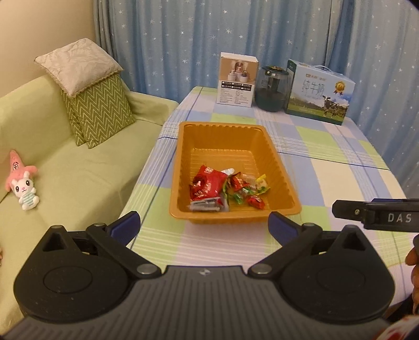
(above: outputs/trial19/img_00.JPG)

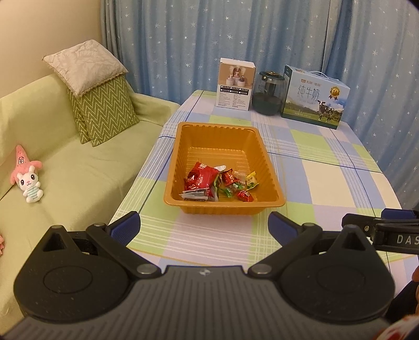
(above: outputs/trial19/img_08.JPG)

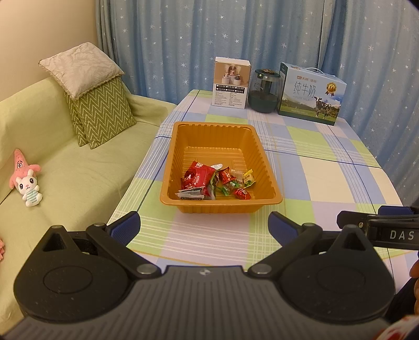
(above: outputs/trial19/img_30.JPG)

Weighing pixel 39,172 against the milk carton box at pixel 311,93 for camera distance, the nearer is the milk carton box at pixel 311,93.
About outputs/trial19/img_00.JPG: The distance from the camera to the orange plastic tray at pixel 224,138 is 48.0 centimetres.
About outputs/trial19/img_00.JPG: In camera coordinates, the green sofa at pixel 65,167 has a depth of 85.9 centimetres.
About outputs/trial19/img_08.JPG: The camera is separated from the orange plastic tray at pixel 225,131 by 51.2 centimetres.
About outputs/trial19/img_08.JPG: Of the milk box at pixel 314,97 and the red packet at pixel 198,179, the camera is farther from the milk box.
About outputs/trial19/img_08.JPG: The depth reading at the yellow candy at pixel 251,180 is 42.3 centimetres.
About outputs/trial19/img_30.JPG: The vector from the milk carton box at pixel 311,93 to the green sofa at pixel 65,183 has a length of 120.2 centimetres.
